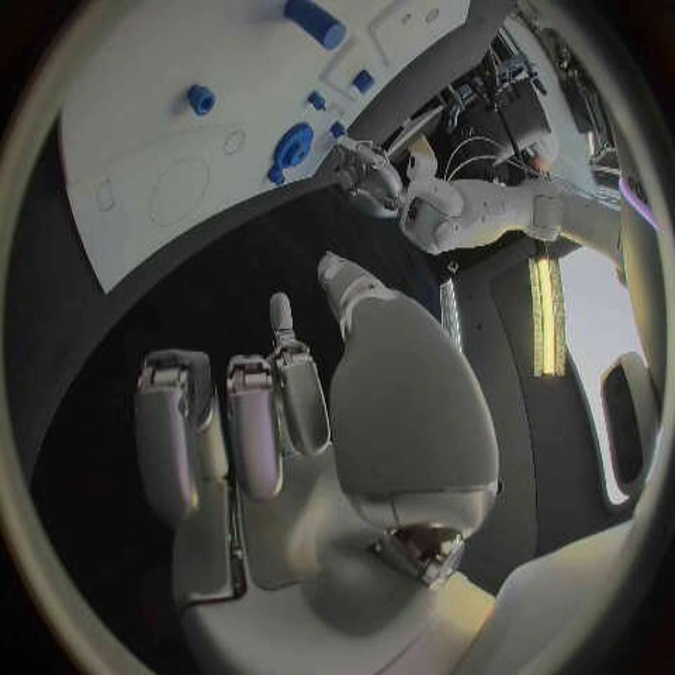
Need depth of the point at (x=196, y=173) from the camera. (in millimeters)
~119 millimeters.
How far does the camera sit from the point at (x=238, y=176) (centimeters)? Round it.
~18 centimeters.
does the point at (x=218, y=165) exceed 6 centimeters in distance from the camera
Yep.
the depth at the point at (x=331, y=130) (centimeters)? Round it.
~24 centimeters.
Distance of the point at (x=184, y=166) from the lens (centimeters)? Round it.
~10 centimeters.
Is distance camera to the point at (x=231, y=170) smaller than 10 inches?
Yep.
